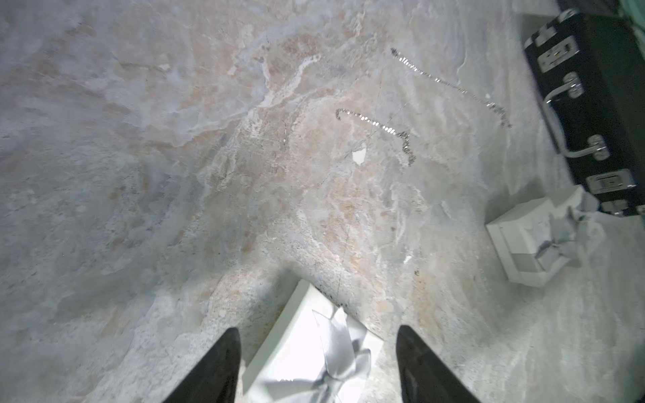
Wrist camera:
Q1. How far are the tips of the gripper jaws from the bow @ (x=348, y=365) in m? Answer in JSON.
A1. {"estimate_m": 0.089}

